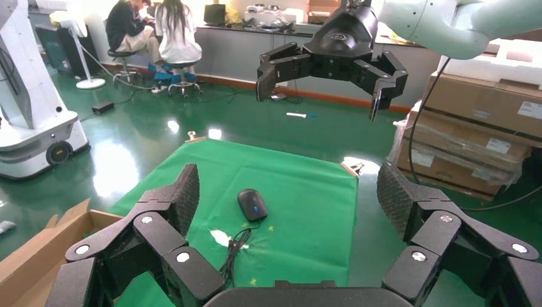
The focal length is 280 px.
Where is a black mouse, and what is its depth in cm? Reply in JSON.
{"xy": [253, 204], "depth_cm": 67.0}
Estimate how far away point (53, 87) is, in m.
1.94
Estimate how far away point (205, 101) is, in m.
3.19
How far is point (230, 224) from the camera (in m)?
0.66
